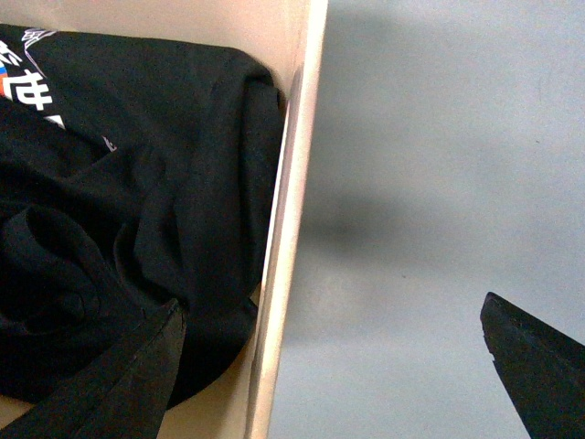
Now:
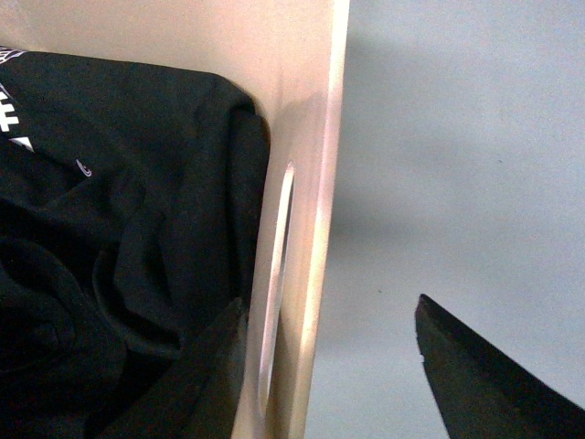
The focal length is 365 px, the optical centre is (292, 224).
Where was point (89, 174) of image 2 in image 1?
[114, 149]
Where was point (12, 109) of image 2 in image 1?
[46, 89]
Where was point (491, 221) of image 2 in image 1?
[526, 206]
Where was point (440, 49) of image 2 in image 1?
[471, 26]
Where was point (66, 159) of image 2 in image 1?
[93, 136]
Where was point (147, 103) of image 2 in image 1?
[167, 78]
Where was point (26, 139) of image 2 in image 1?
[59, 117]
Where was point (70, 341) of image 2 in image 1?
[93, 309]
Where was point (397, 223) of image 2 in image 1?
[422, 206]
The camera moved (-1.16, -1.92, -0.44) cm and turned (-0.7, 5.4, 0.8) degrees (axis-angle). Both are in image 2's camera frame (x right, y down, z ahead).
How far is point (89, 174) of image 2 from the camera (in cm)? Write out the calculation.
Same point in image 1: (114, 149)
Lens distortion: small
Without the rotation = (114, 149) rotated by (0.7, -5.4, -0.8) degrees = (68, 143)
Parallax in y = 143 - 174 = -31 px
Pixels from centre = 143 - 224 = -81 px
Depth = (focal length × move down - pixels from centre × move ahead) / parallax = (365 × (-1.92) - (-81) × (-0.44)) / (-31) = (-700.8 - 35.64) / (-31) = -736.44 / (-31) = 23.8 cm
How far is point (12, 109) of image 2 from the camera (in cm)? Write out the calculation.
Same point in image 1: (46, 89)
Lens distortion: small
Without the rotation = (46, 89) rotated by (0.7, -5.4, -0.8) degrees = (-11, 78)
Parallax in y = 78 - 109 = -31 px
Pixels from centre = 78 - 224 = -146 px
Depth = (focal length × move down - pixels from centre × move ahead) / parallax = (365 × (-1.92) - (-146) × (-0.44)) / (-31) = (-700.8 - 64.24) / (-31) = -765.04 / (-31) = 24.7 cm
